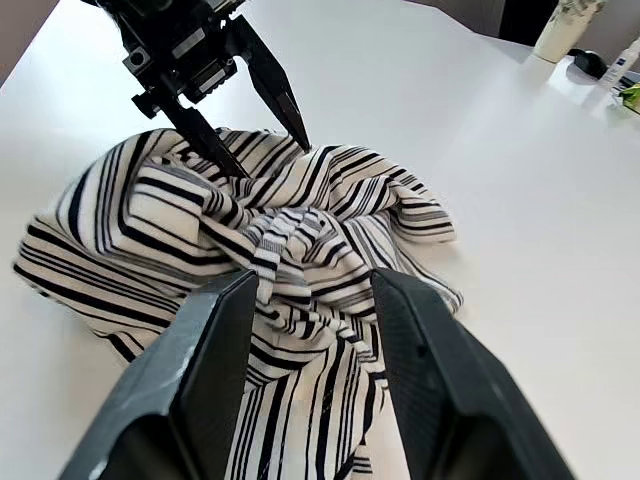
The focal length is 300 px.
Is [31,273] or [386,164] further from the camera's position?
[386,164]

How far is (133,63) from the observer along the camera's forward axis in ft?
0.564

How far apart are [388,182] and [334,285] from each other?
0.351ft

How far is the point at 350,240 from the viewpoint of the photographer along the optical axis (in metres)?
0.209

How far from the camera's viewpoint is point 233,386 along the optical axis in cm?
7.6

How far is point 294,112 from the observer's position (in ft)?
0.608

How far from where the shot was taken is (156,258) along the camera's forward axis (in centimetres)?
13.7

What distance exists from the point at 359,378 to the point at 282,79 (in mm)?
176

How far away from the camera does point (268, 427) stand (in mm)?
137

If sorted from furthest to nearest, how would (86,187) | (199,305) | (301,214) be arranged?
1. (301,214)
2. (86,187)
3. (199,305)

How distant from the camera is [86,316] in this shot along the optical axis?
0.146m

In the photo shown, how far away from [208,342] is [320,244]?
12.8 cm

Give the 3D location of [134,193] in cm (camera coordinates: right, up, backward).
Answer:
(-8.1, 2.8, -13.3)

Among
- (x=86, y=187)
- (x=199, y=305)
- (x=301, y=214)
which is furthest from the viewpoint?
(x=301, y=214)

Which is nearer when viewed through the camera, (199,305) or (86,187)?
(199,305)

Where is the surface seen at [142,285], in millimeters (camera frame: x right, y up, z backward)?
(-88, -14, -152)

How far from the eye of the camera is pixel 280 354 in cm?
15.3

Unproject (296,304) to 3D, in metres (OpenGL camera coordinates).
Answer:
(-0.012, -0.024, -0.158)

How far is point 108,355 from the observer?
144 millimetres

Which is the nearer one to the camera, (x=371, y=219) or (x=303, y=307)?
(x=303, y=307)

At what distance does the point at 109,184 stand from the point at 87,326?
71mm

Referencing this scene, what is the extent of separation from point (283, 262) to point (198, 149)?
0.095m

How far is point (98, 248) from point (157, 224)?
28mm
